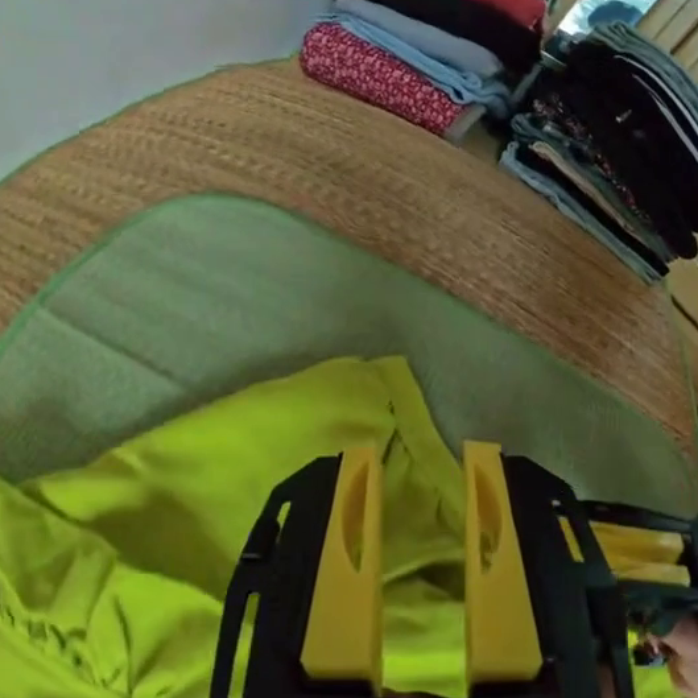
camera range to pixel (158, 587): 13.5 cm.
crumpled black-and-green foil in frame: No.
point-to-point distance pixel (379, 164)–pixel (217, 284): 28.5 cm.
